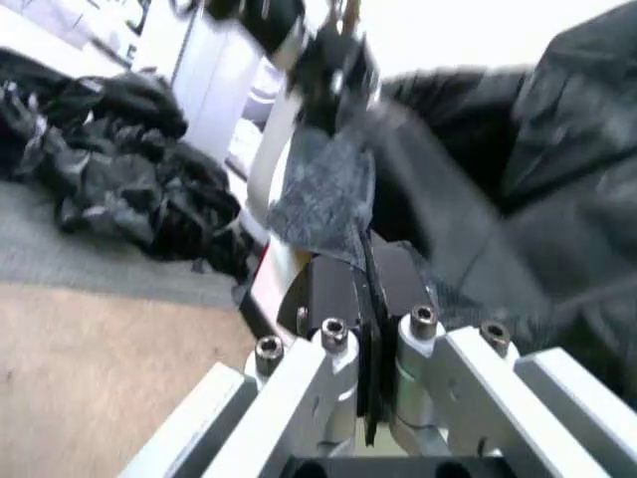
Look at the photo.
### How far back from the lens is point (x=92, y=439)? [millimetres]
424mm.

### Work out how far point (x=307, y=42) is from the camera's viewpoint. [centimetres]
22.8cm.

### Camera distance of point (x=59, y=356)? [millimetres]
483mm.

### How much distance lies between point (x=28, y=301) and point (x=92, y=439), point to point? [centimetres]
23.5cm.

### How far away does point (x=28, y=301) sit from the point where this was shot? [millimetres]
524mm.

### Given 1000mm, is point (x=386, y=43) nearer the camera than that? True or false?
True.

